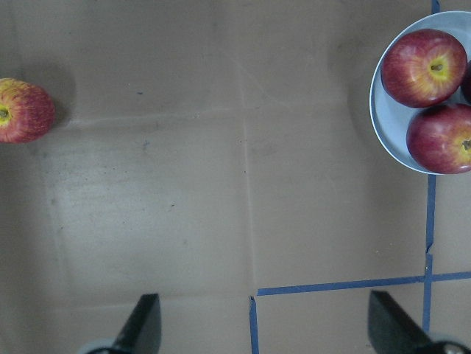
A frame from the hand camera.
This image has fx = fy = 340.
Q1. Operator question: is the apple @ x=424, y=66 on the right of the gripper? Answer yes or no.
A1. yes

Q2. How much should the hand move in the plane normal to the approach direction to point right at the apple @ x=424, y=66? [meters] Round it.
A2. right 0.17m / up 0.15m

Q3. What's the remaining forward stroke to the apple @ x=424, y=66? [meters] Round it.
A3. 0.19m

